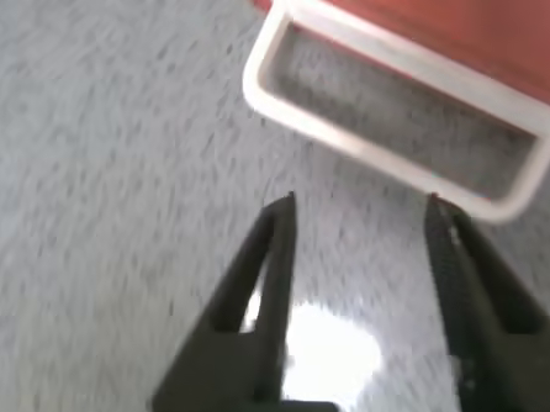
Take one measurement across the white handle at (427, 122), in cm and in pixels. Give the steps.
Real size ~ 14.8 cm
Endpoints: (256, 42), (543, 176)
Apparent size = sqrt((543 - 256)**2 + (176 - 42)**2) = 317 px
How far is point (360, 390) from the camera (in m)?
0.242
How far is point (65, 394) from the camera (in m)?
0.265
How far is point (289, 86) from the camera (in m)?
0.235
